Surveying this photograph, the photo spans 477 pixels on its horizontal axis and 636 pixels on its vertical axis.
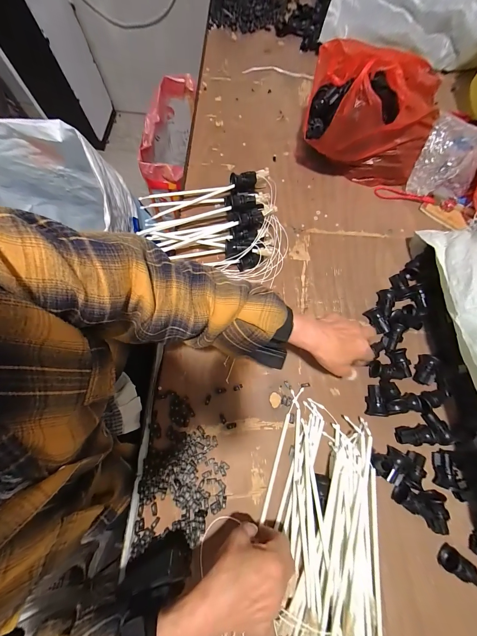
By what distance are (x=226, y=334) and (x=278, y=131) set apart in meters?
0.525

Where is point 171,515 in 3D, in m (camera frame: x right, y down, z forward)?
(-0.093, 0.273, 0.342)

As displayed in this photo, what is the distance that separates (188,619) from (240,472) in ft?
0.504

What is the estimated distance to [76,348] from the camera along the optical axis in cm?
21.4

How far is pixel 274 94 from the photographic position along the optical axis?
587 mm

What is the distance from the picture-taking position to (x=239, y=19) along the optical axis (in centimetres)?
64.4

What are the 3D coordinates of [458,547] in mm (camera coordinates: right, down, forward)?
(305, 318, 343)

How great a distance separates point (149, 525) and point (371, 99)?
675 mm

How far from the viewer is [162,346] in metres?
0.393

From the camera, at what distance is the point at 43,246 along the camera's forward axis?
0.592 ft

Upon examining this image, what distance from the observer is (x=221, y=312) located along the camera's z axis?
0.270 meters

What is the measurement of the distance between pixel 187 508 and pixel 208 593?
11.1cm

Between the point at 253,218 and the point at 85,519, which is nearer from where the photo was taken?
the point at 85,519

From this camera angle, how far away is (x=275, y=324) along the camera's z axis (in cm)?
27.3

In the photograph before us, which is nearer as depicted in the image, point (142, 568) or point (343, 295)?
point (142, 568)

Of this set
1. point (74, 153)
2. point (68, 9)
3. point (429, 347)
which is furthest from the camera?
point (68, 9)

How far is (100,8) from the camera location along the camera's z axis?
0.929 m

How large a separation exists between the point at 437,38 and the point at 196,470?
1.059m

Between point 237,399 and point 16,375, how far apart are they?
11.18 inches

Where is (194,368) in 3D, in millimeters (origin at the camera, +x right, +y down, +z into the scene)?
(-72, 82, 402)

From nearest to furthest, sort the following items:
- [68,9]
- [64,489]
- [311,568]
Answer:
[64,489] < [311,568] < [68,9]

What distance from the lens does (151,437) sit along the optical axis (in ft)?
1.212

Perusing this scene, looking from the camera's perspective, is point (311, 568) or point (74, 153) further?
point (74, 153)
